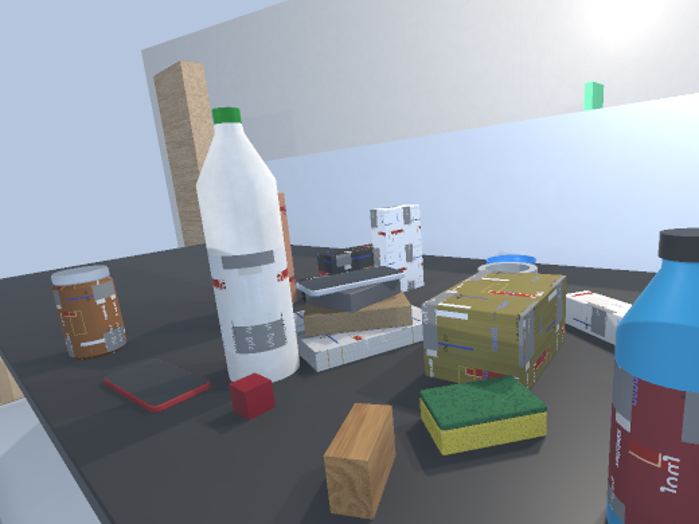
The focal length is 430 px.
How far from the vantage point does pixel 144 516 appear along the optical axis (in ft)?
1.018

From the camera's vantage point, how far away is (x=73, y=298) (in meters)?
0.619

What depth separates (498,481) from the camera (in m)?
0.303

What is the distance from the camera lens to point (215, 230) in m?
0.472

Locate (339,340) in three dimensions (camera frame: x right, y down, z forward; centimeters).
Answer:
(-1.2, 10.1, 54.4)

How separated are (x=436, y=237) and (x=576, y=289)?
497 millimetres

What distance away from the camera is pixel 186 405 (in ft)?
1.546

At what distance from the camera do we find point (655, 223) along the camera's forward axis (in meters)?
0.814

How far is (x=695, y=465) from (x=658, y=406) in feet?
0.110

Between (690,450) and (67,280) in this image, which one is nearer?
(690,450)

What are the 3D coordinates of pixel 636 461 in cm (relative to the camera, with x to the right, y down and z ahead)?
(15.9, 11.1, 22.4)

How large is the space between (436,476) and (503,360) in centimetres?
14.6

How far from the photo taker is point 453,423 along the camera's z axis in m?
0.332

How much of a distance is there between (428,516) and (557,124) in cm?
88.4

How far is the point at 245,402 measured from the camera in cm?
42.3
